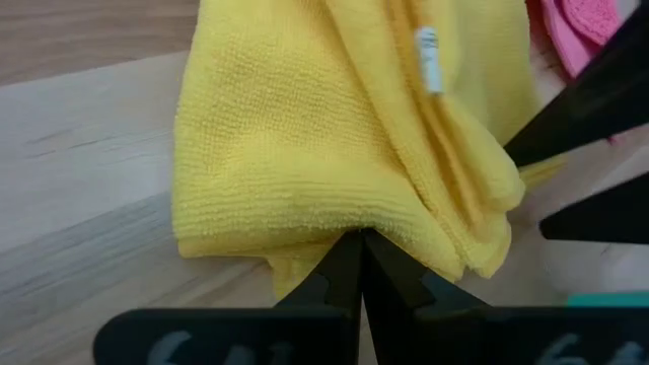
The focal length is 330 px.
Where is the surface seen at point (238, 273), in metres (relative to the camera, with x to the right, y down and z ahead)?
(-0.029, 0.028, 0.106)

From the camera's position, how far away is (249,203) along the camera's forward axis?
0.297 ft

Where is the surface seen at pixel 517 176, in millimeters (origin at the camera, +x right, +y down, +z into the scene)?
(68, -3, 117)

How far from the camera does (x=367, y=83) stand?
0.354 ft

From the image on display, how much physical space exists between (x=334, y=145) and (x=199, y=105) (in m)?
0.042

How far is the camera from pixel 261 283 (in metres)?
0.108

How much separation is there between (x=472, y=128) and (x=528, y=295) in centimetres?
9.7

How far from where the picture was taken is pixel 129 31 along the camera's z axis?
10.7 centimetres

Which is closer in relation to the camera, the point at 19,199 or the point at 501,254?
the point at 19,199

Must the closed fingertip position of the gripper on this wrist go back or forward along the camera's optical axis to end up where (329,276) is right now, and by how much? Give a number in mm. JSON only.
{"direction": "back", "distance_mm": 39}

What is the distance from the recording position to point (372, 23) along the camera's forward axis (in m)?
0.108

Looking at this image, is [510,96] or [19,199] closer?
[19,199]

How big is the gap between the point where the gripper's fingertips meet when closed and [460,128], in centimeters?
5.2

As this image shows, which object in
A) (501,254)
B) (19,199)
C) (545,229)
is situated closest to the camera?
(19,199)

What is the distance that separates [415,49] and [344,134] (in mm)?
39

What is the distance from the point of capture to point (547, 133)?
0.125 metres

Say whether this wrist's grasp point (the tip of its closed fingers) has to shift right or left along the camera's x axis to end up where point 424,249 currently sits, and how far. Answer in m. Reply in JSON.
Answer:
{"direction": "right", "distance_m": 0.021}

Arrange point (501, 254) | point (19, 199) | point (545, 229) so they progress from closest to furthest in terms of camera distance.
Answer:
point (19, 199)
point (501, 254)
point (545, 229)

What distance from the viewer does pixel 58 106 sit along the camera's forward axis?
0.095 metres

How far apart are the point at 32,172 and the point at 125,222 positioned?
0.088ft

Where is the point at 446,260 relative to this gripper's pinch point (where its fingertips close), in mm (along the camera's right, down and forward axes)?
(30, 6, 0)

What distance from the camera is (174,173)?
9.4 cm

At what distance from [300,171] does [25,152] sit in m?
0.076

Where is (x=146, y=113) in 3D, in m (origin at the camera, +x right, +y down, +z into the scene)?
(-0.058, -0.023, 0.104)

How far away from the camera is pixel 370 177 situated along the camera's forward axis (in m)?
0.101

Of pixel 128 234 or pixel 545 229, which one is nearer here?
pixel 128 234
